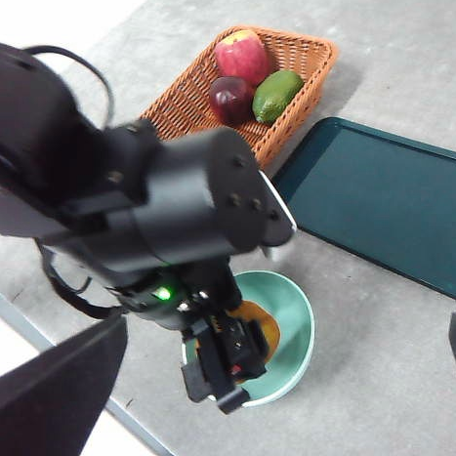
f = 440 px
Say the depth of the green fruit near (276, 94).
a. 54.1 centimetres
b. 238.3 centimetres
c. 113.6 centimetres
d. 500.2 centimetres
a. 54.1 centimetres
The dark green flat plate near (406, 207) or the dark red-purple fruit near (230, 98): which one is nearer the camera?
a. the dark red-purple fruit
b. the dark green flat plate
b. the dark green flat plate
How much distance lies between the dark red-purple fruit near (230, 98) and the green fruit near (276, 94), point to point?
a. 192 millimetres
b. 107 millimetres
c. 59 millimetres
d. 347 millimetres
c. 59 millimetres
